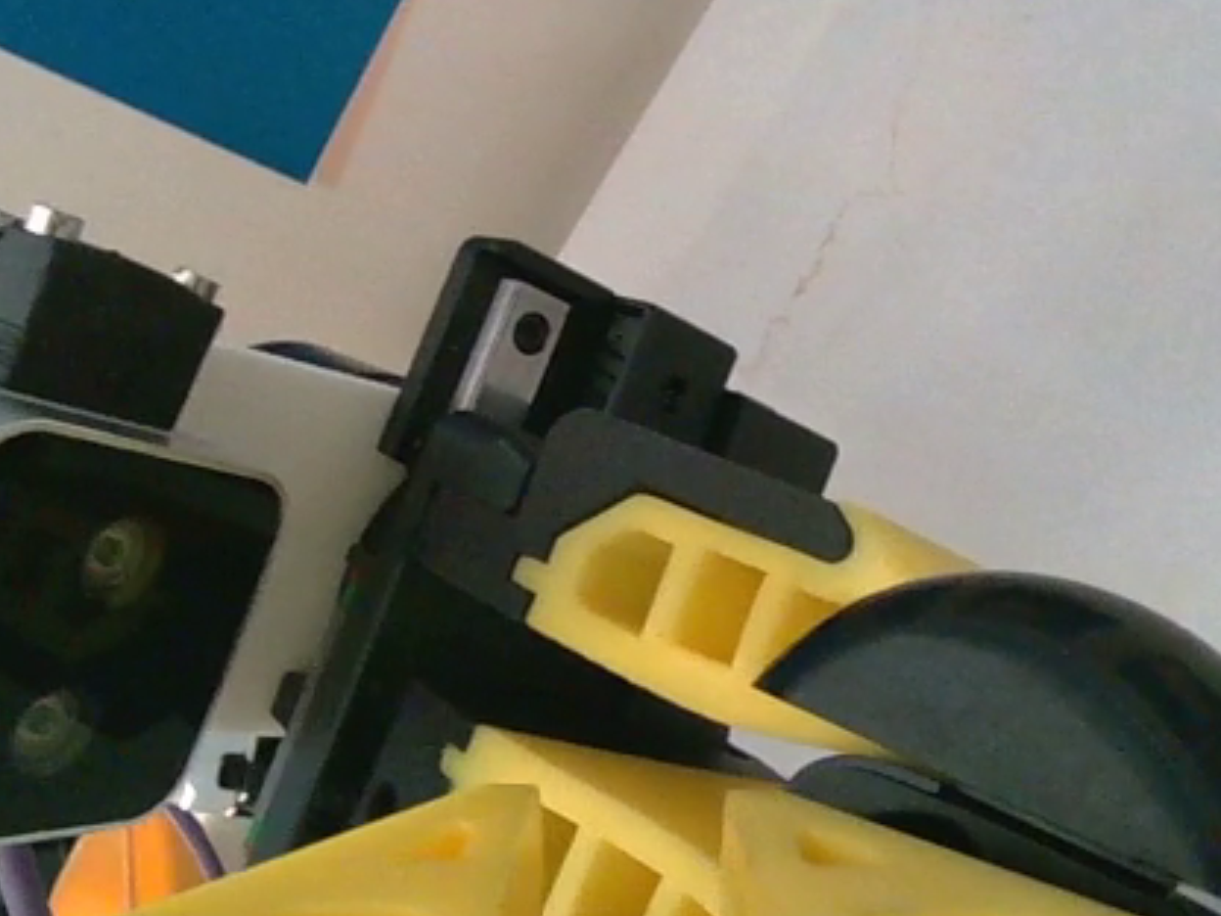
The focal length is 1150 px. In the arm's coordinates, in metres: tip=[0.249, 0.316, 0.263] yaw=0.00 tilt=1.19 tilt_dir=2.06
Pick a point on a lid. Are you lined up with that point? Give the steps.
Lid: pixel (1063, 717)
Going straight down, the gripper lands: right of the picture
Gap right in the picture ~ 0.034 m (measured in the arm's xy plane; from this camera angle, the point appears left of the landing spot)
Gap up in the picture ~ 0.004 m
Picture right, in the arm's axes = (cos(yaw), sin(yaw)) = (cos(0.00), sin(0.00)) = (1.000, 0.000)
Picture up, in the arm's axes = (-sin(yaw), cos(yaw)) = (0.000, 1.000)
Move = gap right * picture right + gap up * picture up = 0.034 * (1.000, 0.000) + 0.004 * (0.000, 1.000) = (0.034, 0.004) m
New position = tip + move = (0.249, 0.316) + (0.034, 0.004) = (0.283, 0.320) m
Length of the move = sqrt(0.034**2 + 0.004**2) = 0.034 m
Lined up (within 0.02 m)? 0.034 >= 0.02, so no
